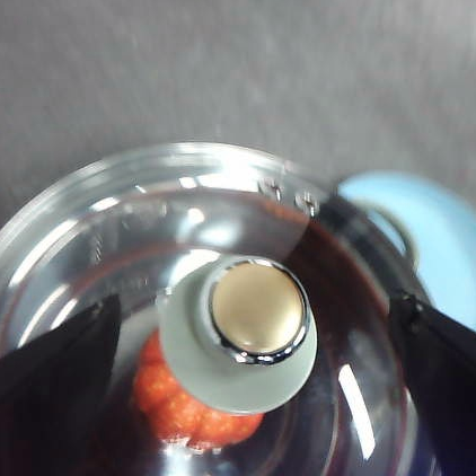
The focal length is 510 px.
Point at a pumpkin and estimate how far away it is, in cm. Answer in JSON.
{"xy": [178, 416], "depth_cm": 25.8}
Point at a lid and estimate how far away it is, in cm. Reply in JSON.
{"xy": [254, 368], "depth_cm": 20.2}
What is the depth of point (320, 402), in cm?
31.4
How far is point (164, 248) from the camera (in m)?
0.34
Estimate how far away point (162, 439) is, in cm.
27.6
